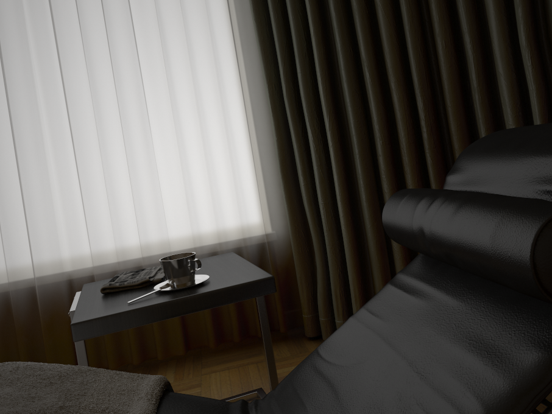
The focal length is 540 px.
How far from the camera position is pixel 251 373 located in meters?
2.18

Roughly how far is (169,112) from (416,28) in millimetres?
1120

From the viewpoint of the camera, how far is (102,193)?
236 cm

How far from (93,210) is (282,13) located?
45.9 inches

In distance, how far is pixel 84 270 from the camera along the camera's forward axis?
2.37 metres

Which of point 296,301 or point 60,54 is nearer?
point 60,54

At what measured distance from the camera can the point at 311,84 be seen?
217 centimetres

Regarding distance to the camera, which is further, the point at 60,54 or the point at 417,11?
the point at 60,54

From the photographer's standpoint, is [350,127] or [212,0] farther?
[212,0]

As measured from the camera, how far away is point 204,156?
2386 mm

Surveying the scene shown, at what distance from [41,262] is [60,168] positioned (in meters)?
0.40

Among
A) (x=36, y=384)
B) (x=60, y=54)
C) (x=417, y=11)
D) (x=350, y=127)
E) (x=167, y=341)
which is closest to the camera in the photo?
(x=36, y=384)

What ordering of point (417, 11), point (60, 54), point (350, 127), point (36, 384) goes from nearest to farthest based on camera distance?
point (36, 384), point (417, 11), point (350, 127), point (60, 54)

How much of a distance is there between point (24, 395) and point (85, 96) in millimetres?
1622

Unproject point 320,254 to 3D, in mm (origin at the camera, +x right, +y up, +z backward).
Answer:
(187, -198, -2304)

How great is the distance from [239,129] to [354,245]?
29.4 inches

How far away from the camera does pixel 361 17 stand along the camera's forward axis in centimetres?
197

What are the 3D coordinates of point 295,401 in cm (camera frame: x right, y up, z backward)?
(4, -37, -107)

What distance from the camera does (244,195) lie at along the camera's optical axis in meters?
2.43

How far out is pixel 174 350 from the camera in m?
2.43

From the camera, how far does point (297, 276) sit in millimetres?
2411

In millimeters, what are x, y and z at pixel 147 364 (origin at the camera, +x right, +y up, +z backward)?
(-572, -698, -2496)

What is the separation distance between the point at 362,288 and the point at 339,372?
1.14m
